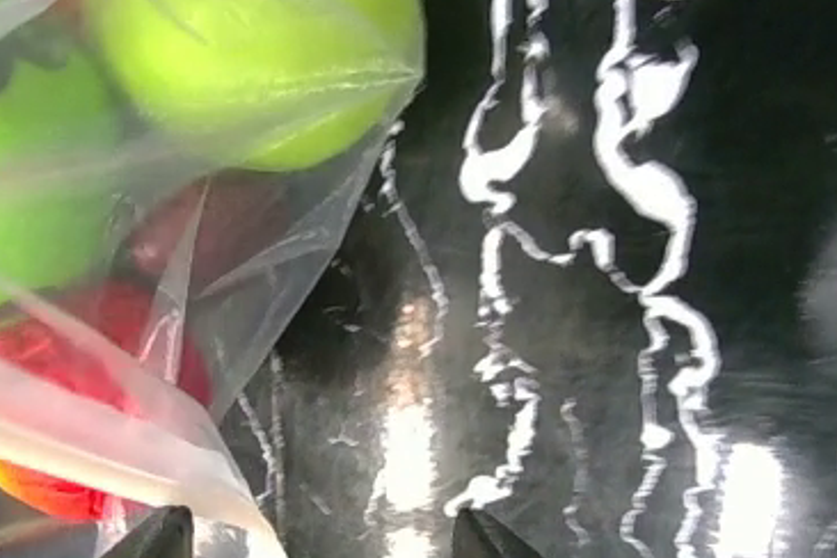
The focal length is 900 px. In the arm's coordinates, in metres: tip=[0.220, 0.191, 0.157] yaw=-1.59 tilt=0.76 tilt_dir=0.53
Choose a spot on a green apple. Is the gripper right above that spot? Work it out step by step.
Green apple: at (293, 21)
Where the gripper would land: (534, 373)
Error right in the picture: about -0.038 m
Error up in the picture: about 0.091 m
Picture right, in the arm's axes = (cos(yaw), sin(yaw)) = (cos(-1.59), sin(-1.59)) = (-0.019, -1.000)
Picture up, in the arm's axes = (-sin(yaw), cos(yaw)) = (1.000, -0.019)
Move = error right * picture right + error up * picture up = -0.038 * (-0.019, -1.000) + 0.091 * (1.000, -0.019) = (0.092, 0.036) m
New position = tip + move = (0.220, 0.191) + (0.092, 0.036) = (0.312, 0.227) m
Length of the move = sqrt(0.092^2 + 0.036^2) = 0.099 m
Lined up (within 0.02 m)? 0.099 >= 0.02, so no
